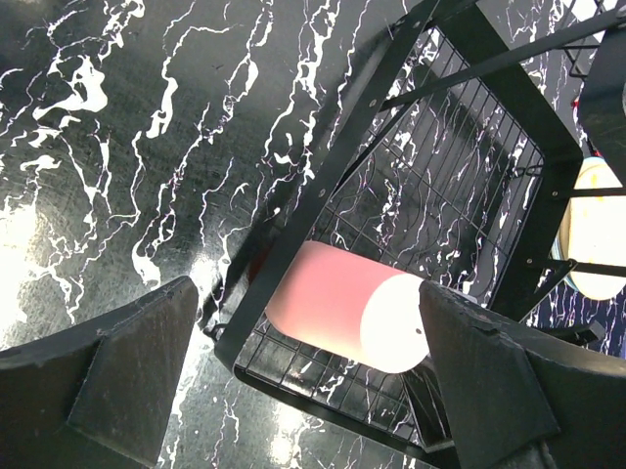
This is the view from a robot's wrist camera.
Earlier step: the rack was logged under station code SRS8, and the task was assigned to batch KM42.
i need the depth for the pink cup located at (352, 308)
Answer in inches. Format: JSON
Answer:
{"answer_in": 9.0}
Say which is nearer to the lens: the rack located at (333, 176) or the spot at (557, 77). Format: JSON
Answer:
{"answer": "rack located at (333, 176)"}
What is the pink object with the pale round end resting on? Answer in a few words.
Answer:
a black wire rack
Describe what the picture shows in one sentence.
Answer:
A gripper with two dark fingers is over a black metal rack holding a pink cup-like object, on a black countertop with white veins, with a pale yellow and white item at the right.
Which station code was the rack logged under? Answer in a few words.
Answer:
SRS8
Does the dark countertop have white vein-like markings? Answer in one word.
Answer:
Yes
